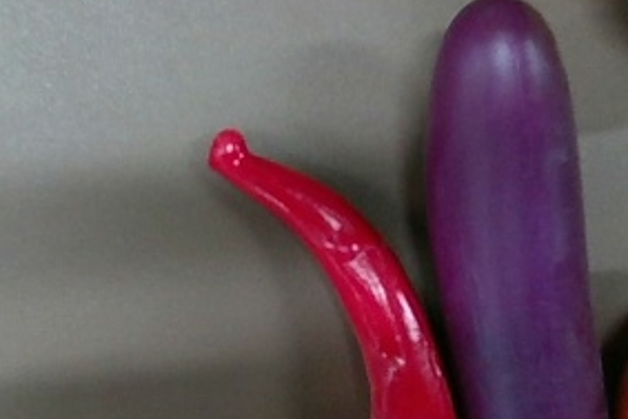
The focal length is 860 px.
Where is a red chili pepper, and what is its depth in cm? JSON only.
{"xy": [413, 413], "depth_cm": 23.5}
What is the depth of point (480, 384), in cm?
23.3
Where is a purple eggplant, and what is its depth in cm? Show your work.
Position in the image: (502, 151)
Opposite edges: (445, 324), (591, 305)
Apparent size = √((591 − 445)² + (324 − 305)²) = 147 px
Physical size ≈ 3.9 cm
Distance from the camera = focal length × physical size / apparent size = 860 × 3.9 / 147 = 22.8 cm
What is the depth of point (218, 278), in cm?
25.1
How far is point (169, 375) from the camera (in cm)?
25.2
